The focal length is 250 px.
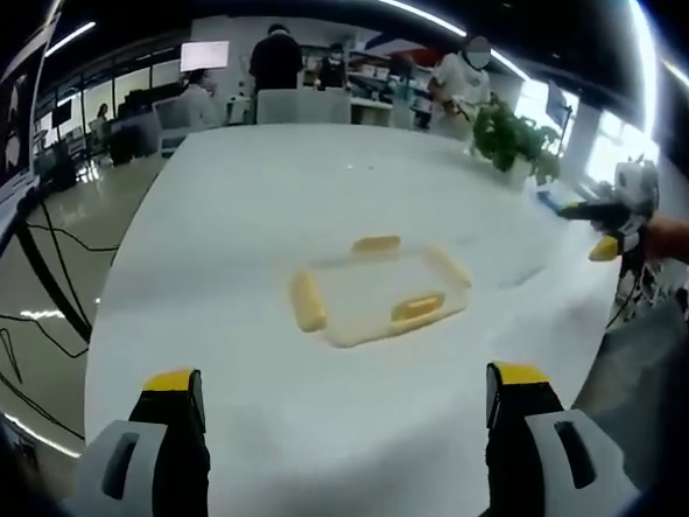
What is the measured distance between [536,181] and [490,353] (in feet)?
2.862

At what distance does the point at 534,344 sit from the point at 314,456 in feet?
0.891

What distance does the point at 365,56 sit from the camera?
12.507 ft

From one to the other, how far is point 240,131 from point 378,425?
3.219 feet

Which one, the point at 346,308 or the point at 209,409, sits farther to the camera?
the point at 346,308

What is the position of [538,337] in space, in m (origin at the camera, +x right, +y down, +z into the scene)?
(0.246, 0.102, 0.231)

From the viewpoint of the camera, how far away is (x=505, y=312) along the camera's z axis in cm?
26.1

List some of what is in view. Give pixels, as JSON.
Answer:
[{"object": "clear plastic food container", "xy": [378, 291]}]

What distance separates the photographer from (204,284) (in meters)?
0.240

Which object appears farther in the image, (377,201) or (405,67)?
(405,67)

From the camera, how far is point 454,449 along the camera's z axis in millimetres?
140

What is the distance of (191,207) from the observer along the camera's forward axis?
35.5 centimetres

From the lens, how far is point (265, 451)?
131 millimetres

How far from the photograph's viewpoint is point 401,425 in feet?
0.520

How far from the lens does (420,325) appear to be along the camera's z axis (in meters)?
0.233

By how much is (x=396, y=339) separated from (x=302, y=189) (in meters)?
0.317

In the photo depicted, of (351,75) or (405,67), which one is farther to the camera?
(351,75)

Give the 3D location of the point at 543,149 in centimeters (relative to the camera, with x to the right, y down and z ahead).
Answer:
(70.8, -38.2, 59.8)
